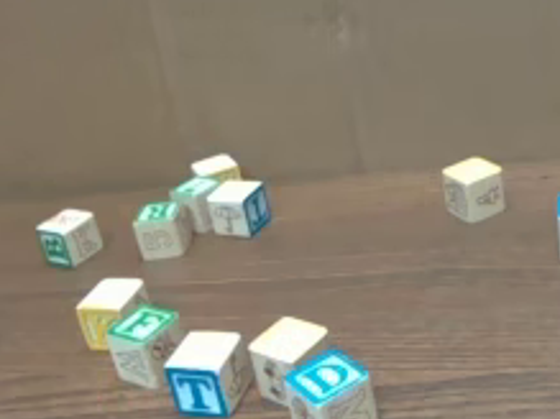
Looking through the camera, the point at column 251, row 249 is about 57.1 cm away.
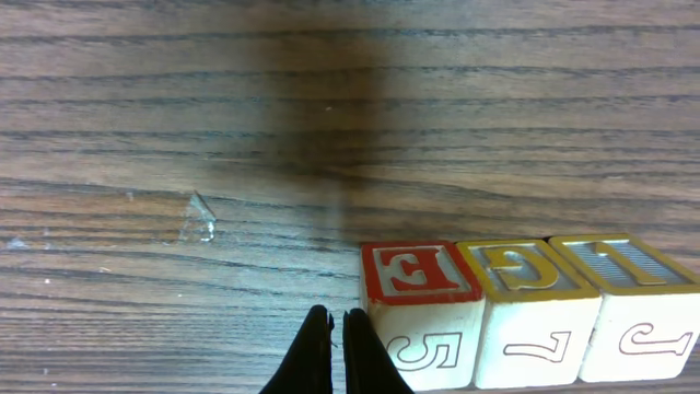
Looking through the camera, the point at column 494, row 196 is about 10.9 cm away.
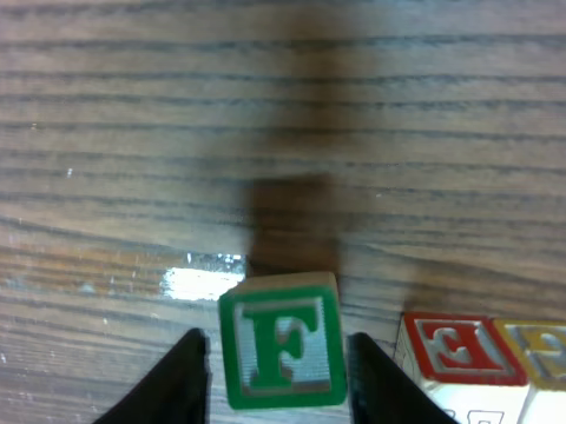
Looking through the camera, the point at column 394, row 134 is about 10.6 cm away.
